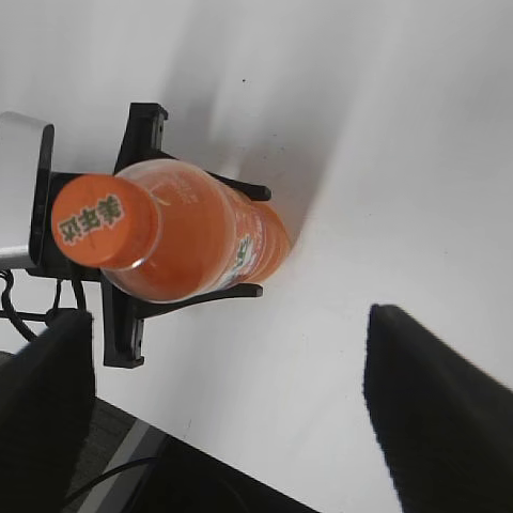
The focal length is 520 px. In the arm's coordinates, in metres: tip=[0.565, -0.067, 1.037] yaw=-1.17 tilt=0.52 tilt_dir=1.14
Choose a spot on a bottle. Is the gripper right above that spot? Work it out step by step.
Bottle: at (223, 241)
Going straight down, the gripper lands at: (361, 253)
Error right in the picture ≈ -0.039 m
Error up in the picture ≈ 0.018 m
Picture right, in the arm's axes = (cos(yaw), sin(yaw)) = (cos(-1.17), sin(-1.17)) = (0.390, -0.921)
Picture up, in the arm's axes = (-sin(yaw), cos(yaw)) = (0.921, 0.390)
Move = error right * picture right + error up * picture up = -0.039 * (0.390, -0.921) + 0.018 * (0.921, 0.390) = (0.001, 0.043) m
Goal = tip + move = (0.565, -0.067) + (0.001, 0.043) = (0.566, -0.024) m
Distance to move = sqrt(0.001^2 + 0.043^2) = 0.043 m
Lined up (within 0.02 m)? 0.043 >= 0.02, so no
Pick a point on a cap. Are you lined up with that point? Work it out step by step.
Cap: at (104, 223)
Going straight down, the gripper lands at: (361, 253)
Error right in the picture ≈ -0.057 m
Error up in the picture ≈ 0.027 m
Picture right, in the arm's axes = (cos(yaw), sin(yaw)) = (cos(-1.17), sin(-1.17)) = (0.390, -0.921)
Picture up, in the arm's axes = (-sin(yaw), cos(yaw)) = (0.921, 0.390)
Move = error right * picture right + error up * picture up = -0.057 * (0.390, -0.921) + 0.027 * (0.921, 0.390) = (0.003, 0.063) m
Goal = tip + move = (0.565, -0.067) + (0.003, 0.063) = (0.568, -0.004) m
Distance to move = sqrt(0.003^2 + 0.063^2) = 0.063 m
Lined up (within 0.02 m)? 0.063 >= 0.02, so no
